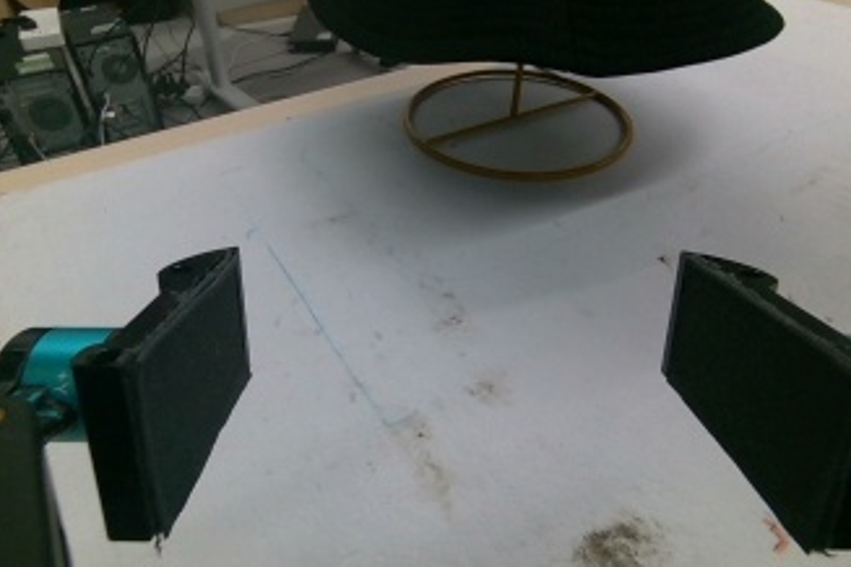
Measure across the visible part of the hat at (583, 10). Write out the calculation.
Physical span ≈ 23.5 cm
Opposite edges: (313, 10), (774, 10)
Span in pixels = 774 - 313 = 461 px
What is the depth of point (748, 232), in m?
0.309
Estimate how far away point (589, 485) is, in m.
0.202
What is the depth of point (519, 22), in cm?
26.6
